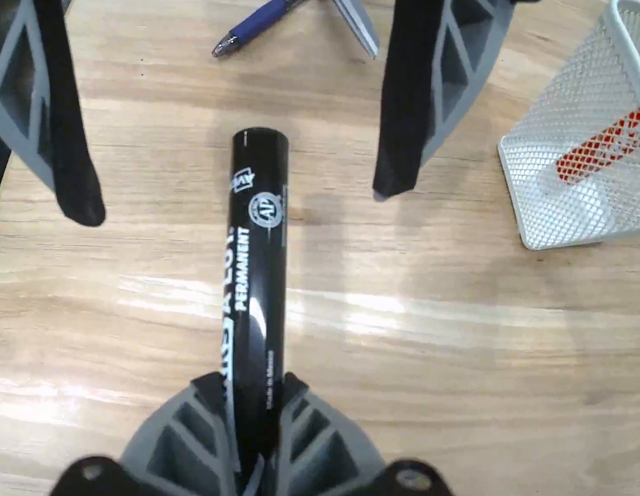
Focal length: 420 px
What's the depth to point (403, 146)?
11.8 centimetres

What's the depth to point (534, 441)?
21.9 centimetres

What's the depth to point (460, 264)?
23.4 centimetres

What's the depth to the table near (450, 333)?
22.3 centimetres

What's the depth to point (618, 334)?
24.8 centimetres

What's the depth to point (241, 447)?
10.1 centimetres

